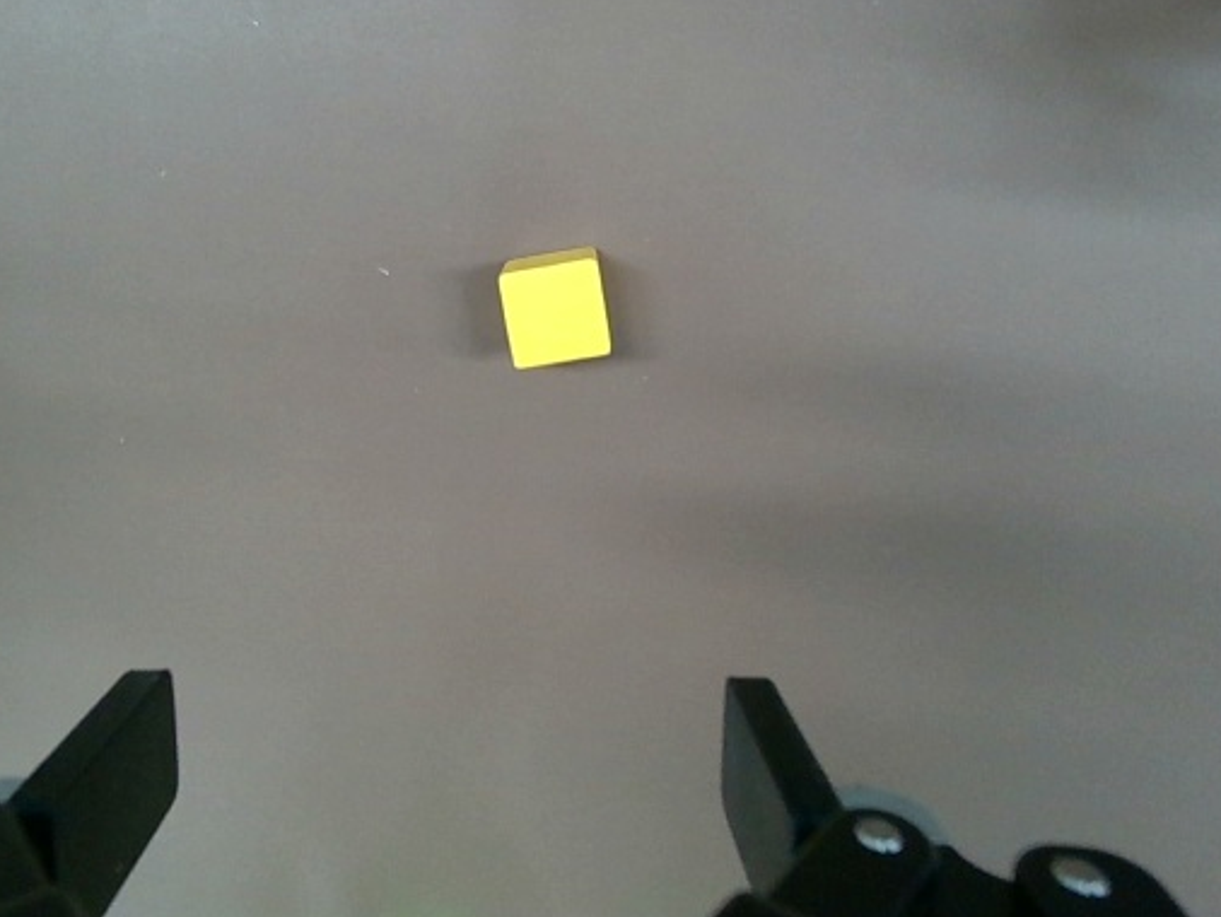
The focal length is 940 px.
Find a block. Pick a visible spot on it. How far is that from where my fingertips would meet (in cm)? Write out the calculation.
Where the fingertips would meet: pixel (458, 701), depth ~ 16.4 cm
Block: pixel (553, 295), depth ~ 45.6 cm
Ahead = object depth - fingertip depth = 45.6 - 16.4 = 29.2 cm
Right of the fingertips ~ 2.7 cm
Down from the fingertips ~ -9.2 cm
Total distance = sqrt(ahead**2 + right**2 + down**2) = sqrt(29.2**2 + 2.7**2 + (-9.2)**2) = 30.7 cm
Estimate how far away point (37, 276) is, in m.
0.53
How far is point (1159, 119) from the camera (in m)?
0.46
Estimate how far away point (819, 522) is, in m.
0.53
